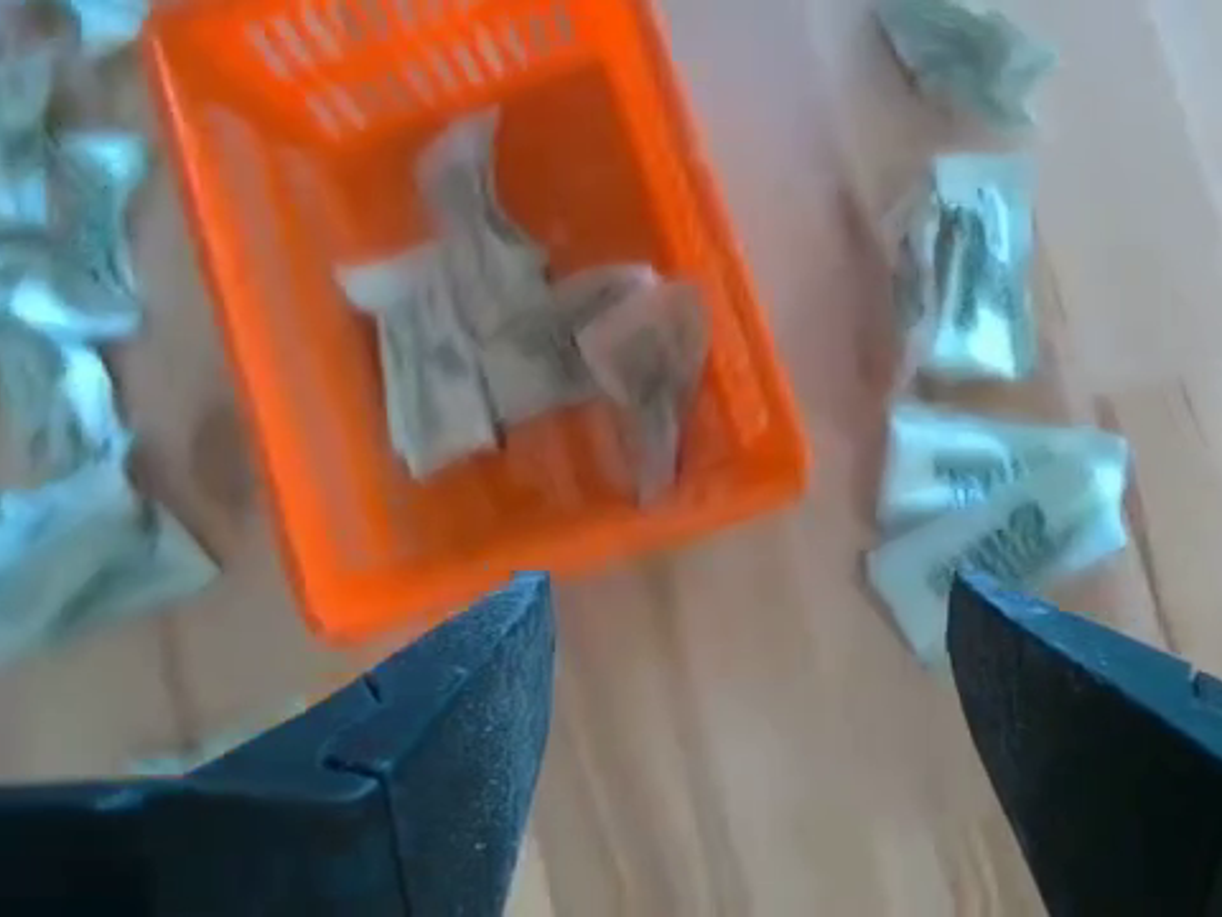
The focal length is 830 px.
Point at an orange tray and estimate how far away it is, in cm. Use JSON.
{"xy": [306, 87], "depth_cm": 21.5}
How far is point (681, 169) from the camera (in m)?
0.180
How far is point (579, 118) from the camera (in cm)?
23.4
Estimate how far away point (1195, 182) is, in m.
0.222
